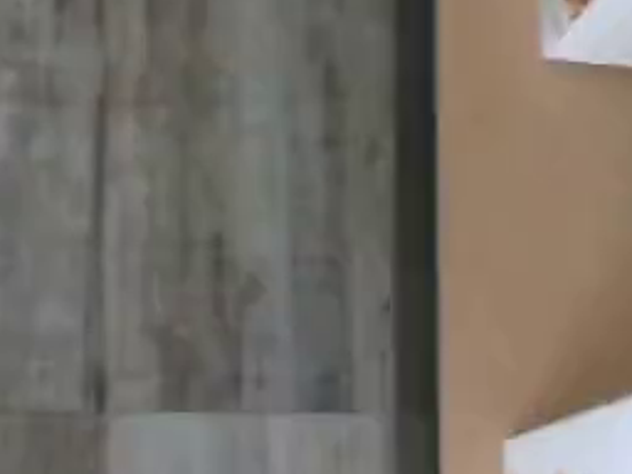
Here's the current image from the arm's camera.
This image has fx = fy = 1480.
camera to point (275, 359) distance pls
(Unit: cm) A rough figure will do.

Around 51 cm.

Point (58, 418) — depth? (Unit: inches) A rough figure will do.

It's roughly 19 in from the lens.

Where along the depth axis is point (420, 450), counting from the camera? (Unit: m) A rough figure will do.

0.50 m from the camera.

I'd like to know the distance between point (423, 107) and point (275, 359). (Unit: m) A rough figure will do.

Close to 0.10 m.

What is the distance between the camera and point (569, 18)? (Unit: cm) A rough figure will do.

That's 44 cm.

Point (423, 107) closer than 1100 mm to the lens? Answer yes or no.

Yes.

